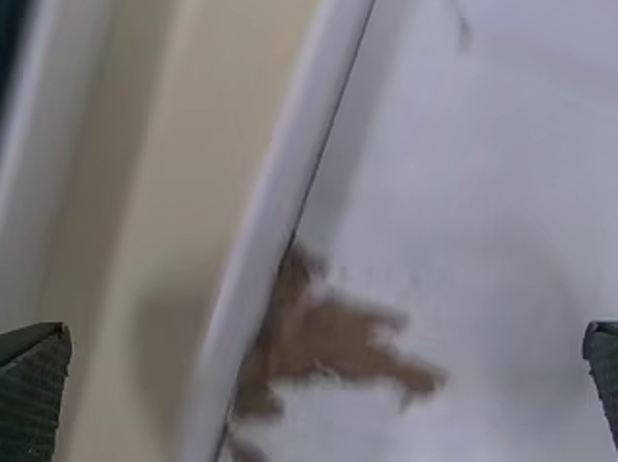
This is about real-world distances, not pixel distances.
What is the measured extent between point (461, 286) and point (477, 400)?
0.059 ft

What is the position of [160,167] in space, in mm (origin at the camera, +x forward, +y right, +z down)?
(128, -25, -10)

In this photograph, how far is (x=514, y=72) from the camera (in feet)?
0.411

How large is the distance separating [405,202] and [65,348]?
2.30 inches

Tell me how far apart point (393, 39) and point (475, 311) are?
0.046m

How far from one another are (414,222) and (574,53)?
36 mm

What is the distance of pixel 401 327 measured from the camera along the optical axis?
12.1cm

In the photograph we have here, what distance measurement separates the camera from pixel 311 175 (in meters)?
0.125

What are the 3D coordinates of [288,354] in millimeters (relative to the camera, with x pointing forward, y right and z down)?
(120, -3, 20)

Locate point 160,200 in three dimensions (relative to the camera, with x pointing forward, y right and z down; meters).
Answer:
(0.127, -0.025, -0.005)

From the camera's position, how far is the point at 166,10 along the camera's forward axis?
13.2cm

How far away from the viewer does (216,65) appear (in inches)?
5.13

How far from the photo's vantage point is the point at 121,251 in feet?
0.410

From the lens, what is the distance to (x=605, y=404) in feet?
0.328

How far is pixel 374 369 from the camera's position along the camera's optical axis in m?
0.120

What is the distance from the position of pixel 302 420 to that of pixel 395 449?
0.015m

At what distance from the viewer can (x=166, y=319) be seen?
0.404 feet
